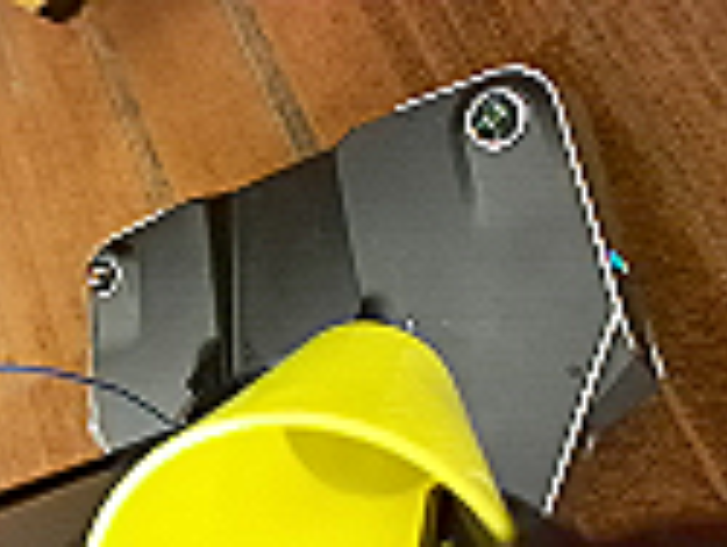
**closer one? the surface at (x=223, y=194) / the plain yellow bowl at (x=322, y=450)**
The plain yellow bowl at (x=322, y=450)

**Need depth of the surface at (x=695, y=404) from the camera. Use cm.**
62.9 centimeters

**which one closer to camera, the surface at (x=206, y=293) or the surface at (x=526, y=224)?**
The surface at (x=526, y=224)

